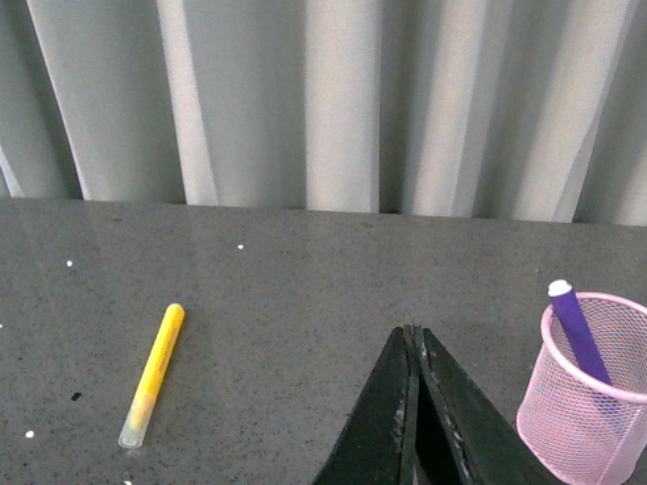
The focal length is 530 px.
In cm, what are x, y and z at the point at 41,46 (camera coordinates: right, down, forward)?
(-27.7, -19.3, 52.9)

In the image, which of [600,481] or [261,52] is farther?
[261,52]

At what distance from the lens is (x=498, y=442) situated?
0.221 ft

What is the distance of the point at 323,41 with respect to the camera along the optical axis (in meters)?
0.521

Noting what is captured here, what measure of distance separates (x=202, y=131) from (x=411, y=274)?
0.276 metres

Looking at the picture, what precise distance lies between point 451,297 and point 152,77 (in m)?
0.405

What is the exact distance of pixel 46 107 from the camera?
0.617 meters

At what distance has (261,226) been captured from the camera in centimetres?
60.7

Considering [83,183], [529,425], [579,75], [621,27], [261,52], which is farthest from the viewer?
[83,183]

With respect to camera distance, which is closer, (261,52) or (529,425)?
(529,425)

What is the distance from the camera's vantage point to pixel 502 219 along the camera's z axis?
0.625 meters

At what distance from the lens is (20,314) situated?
48.0 cm

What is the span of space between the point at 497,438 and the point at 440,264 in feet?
1.599

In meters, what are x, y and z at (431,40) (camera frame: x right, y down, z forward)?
(0.111, -0.207, 0.529)

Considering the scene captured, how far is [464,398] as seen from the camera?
0.076 metres

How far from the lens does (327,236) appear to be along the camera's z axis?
0.588 m

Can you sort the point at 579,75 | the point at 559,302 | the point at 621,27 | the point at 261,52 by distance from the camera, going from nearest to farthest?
the point at 559,302
the point at 621,27
the point at 579,75
the point at 261,52

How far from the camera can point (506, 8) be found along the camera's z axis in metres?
0.501

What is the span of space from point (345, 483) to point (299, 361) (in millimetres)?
375

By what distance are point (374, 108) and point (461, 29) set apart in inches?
4.60

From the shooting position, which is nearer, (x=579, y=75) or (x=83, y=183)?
(x=579, y=75)

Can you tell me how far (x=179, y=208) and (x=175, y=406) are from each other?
0.981 ft

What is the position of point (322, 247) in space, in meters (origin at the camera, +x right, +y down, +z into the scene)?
(-0.001, 0.005, 0.570)
